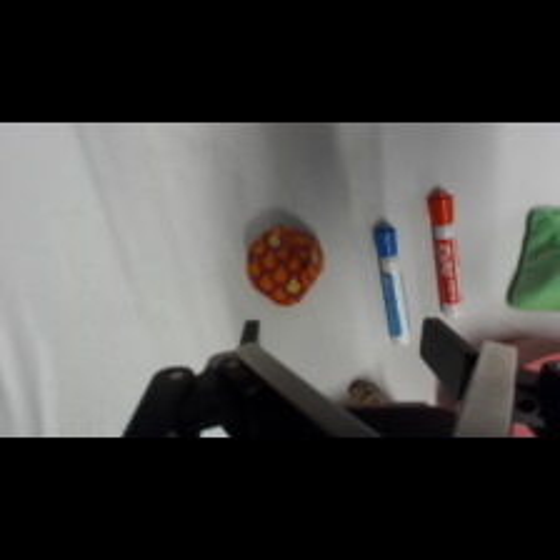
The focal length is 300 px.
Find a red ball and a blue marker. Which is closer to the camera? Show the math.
Red ball: pixel (286, 263), depth ≈ 24.6 cm
Blue marker: pixel (391, 281), depth ≈ 28.8 cm
Comparison: 24.6 < 28.8
Answer: red ball
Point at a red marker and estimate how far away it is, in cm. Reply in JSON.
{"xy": [443, 248], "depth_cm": 27.8}
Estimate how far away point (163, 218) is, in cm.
28.6
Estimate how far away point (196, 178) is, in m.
0.28
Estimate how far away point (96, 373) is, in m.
0.34
